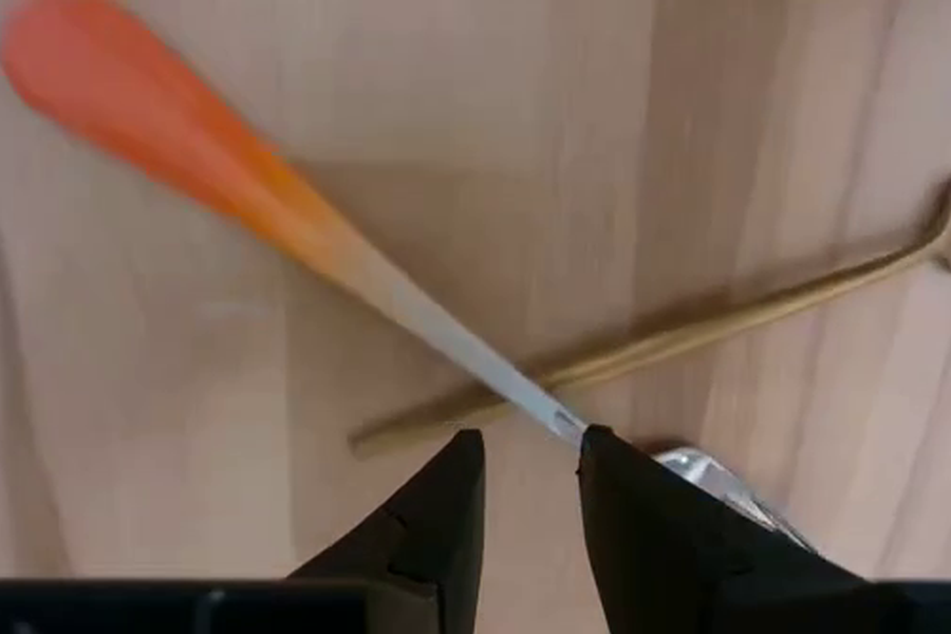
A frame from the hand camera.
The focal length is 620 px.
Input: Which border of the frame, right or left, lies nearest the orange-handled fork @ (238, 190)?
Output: left
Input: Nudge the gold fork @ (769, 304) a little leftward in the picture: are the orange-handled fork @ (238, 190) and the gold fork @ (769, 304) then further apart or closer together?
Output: closer together
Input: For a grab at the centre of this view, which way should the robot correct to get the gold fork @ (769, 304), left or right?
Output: right
